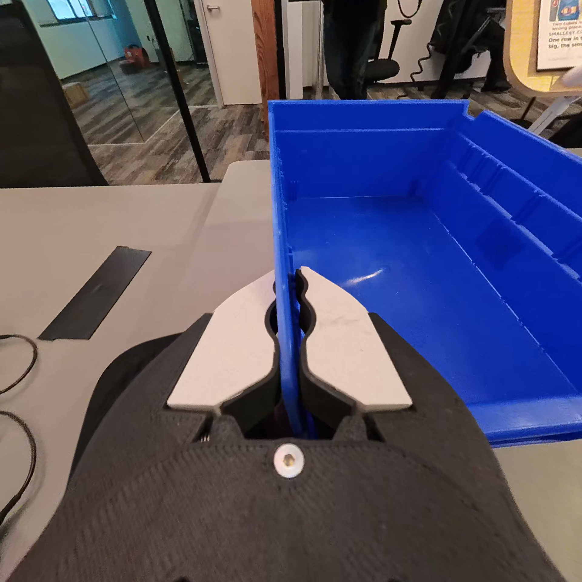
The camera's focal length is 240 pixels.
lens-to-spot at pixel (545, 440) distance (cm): 12
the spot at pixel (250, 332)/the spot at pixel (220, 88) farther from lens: spot at pixel (220, 88)
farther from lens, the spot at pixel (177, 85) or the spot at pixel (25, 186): spot at pixel (177, 85)
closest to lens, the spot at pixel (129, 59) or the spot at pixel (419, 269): spot at pixel (419, 269)
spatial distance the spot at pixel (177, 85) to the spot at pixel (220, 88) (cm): 259
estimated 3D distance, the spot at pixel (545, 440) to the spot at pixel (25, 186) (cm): 125
